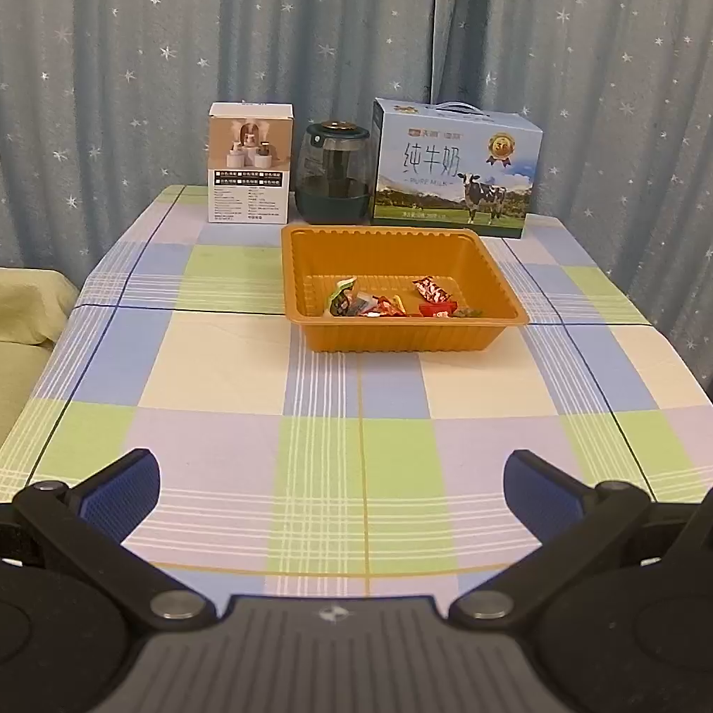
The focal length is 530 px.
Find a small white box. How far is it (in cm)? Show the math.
Location: (249, 136)
Endpoints: (207, 162), (290, 164)
Span in the image = √((290 - 207)² + (164 - 162)²) = 83 px
Real span ≈ 13.4 cm
Distance from the camera = focal length × real span / span in the image = 530 × 13.4 / 83 = 85.6 cm
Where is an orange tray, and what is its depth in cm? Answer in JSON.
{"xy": [387, 260], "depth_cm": 72.1}
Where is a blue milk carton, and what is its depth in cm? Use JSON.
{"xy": [453, 164], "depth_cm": 82.0}
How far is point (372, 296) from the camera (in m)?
0.650
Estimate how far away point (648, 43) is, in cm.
83.4
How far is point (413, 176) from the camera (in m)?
0.829
